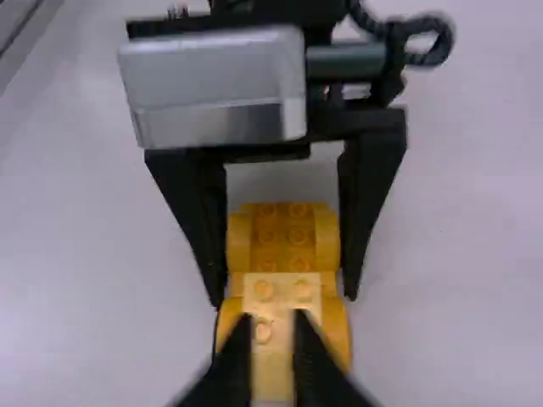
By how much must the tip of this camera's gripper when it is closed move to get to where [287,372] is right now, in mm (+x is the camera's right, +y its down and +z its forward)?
(5, 27, 29)

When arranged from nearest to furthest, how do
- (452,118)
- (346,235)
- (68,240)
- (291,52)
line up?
1. (291,52)
2. (346,235)
3. (68,240)
4. (452,118)

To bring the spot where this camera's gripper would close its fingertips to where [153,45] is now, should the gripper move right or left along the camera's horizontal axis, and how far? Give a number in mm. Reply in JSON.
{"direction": "left", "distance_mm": 26}

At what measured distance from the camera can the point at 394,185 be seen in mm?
212

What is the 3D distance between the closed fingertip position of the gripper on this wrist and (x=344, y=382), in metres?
0.04

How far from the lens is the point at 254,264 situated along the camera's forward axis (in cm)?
16.0

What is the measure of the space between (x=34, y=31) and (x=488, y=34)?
0.42m

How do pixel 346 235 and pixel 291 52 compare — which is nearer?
pixel 291 52

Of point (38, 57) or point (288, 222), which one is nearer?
point (288, 222)

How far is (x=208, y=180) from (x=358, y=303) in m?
0.10

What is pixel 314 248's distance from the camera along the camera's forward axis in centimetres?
16.2

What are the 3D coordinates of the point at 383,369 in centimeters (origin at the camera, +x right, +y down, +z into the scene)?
(5.2, 7.7, 15.7)

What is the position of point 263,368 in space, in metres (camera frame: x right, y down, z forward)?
(-0.003, 0.061, 0.125)

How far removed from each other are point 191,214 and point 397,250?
0.12 metres

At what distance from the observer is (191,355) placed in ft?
0.54

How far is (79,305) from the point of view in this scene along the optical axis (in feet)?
0.59

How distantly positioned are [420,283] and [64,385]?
187mm

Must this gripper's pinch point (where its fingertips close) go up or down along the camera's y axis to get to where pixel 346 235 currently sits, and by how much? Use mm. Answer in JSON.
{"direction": "up", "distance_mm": 22}

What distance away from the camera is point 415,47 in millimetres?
283

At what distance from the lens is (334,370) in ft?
0.20

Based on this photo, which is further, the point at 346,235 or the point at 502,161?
the point at 502,161

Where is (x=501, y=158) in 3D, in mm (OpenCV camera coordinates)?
(152, -32, 219)

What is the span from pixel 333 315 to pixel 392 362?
0.05 m

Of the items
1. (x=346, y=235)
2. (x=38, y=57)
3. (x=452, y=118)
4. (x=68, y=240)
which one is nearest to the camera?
(x=346, y=235)

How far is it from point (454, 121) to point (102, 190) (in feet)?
0.82

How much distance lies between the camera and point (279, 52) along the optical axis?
0.07m

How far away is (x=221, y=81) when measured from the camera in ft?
0.23
